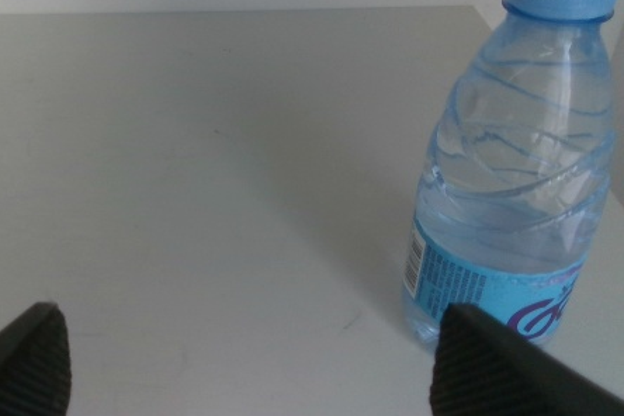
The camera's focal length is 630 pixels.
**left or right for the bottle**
Right

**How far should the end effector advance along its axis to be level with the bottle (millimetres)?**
101 mm

